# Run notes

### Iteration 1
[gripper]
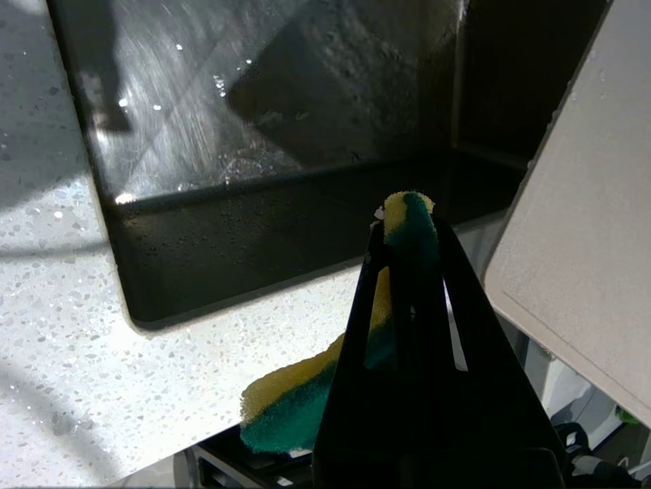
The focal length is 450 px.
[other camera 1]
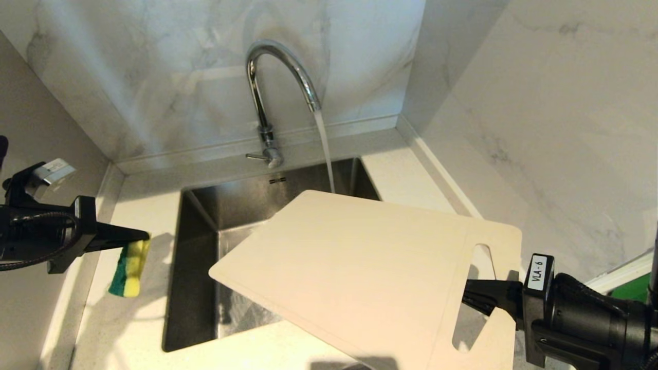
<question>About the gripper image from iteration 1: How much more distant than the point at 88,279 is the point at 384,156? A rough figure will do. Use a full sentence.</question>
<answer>Behind the point at 88,279, at a greater camera distance, sits the point at 384,156, by 35 cm.</answer>
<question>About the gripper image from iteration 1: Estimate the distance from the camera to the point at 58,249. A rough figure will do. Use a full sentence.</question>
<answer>Measured from the camera, the point at 58,249 is 25 cm away.</answer>

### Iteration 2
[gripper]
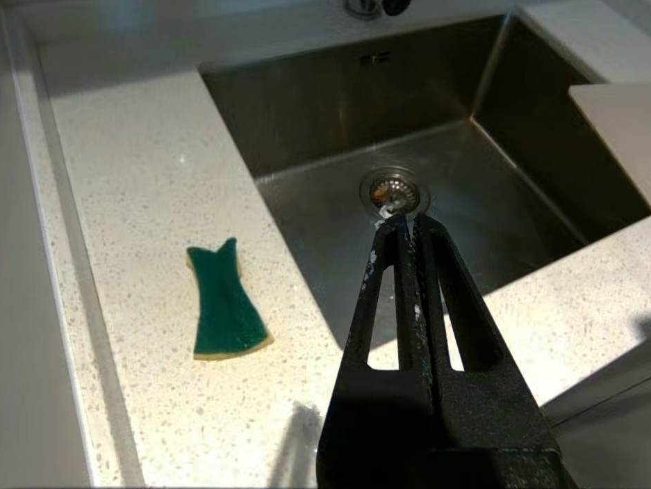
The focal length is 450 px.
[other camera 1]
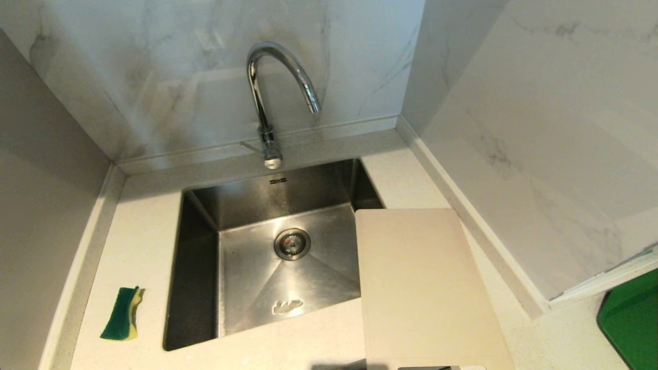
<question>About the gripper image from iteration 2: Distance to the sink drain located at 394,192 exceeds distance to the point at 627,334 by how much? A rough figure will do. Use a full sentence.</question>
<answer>The sink drain located at 394,192 sits deeper in the scene than the point at 627,334, by 37 cm.</answer>
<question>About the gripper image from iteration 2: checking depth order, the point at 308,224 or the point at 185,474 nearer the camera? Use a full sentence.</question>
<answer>Between the point at 185,474 and the point at 308,224, the nearer to the camera turns out to be the point at 185,474.</answer>
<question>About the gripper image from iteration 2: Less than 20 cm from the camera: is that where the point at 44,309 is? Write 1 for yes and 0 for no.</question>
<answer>0</answer>
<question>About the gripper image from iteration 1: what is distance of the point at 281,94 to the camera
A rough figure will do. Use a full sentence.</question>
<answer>The estimated depth of the point at 281,94 from the camera is 52 cm.</answer>
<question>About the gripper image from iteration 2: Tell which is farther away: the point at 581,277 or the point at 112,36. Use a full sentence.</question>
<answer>Between the point at 112,36 and the point at 581,277, the one that lies farther from the camera is the point at 112,36.</answer>
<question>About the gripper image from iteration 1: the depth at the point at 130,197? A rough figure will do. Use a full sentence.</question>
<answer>The camera sees the point at 130,197 at a depth of 46 cm.</answer>
